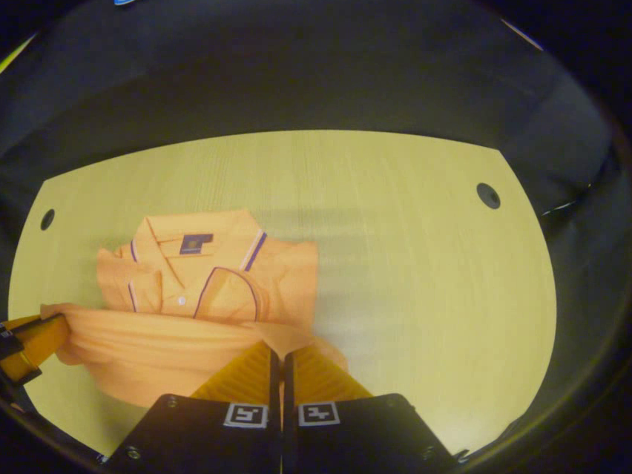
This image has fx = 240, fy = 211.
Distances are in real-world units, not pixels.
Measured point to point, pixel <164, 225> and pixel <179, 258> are 6.5 centimeters apart.
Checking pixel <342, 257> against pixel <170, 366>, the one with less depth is pixel <170, 366>.
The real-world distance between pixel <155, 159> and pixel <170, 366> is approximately 39.5 centimeters.
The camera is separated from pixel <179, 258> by 27.1 centimeters.
